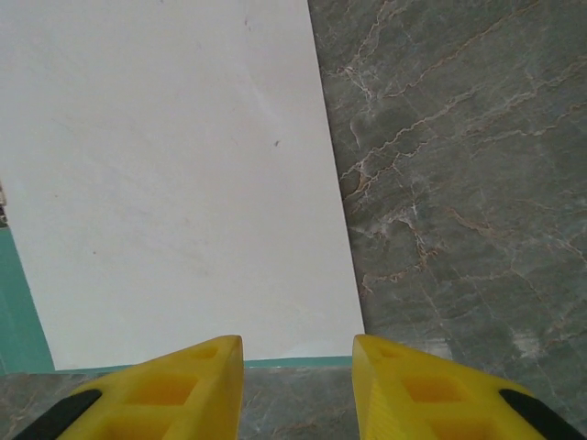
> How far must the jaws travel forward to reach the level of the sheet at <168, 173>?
4.6 inches
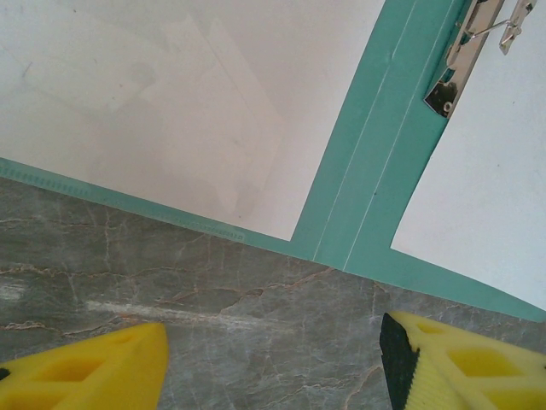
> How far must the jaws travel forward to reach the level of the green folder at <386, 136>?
4.6 inches
